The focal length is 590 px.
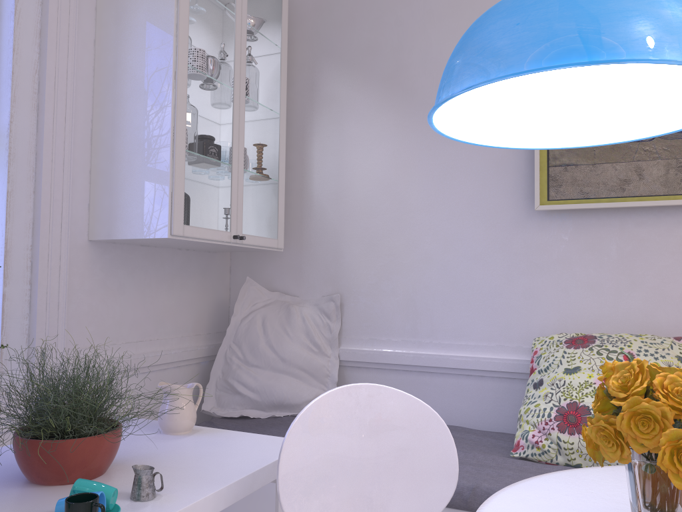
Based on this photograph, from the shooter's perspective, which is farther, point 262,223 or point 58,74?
point 262,223

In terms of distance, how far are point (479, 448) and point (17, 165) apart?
1.92 m

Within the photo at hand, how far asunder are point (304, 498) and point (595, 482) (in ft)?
2.21

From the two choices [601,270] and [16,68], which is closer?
[16,68]

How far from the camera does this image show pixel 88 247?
2258mm

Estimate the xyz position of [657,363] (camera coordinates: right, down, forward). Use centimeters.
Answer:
(108, 37, 202)

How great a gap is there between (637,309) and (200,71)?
1.94 m

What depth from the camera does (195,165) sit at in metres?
2.23

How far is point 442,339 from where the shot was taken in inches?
104

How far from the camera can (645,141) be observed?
229 centimetres

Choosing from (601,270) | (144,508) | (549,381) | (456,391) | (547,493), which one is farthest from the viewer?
(456,391)

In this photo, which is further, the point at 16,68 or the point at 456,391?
the point at 456,391

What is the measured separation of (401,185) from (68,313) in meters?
1.51

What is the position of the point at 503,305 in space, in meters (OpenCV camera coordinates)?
(0.70, 0.21, 2.53)

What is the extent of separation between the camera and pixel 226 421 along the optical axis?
255 centimetres

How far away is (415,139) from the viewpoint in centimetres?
273

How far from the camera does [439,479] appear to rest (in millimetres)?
1387

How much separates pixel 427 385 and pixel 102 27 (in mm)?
1996

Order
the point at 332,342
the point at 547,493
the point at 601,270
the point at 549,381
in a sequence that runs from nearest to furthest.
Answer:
the point at 547,493 < the point at 549,381 < the point at 601,270 < the point at 332,342

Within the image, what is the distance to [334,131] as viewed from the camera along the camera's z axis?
114 inches

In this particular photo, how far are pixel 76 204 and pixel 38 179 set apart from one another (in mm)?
166

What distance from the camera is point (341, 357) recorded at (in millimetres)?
2801

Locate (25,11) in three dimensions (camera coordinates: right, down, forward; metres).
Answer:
(-1.10, -0.85, 2.06)
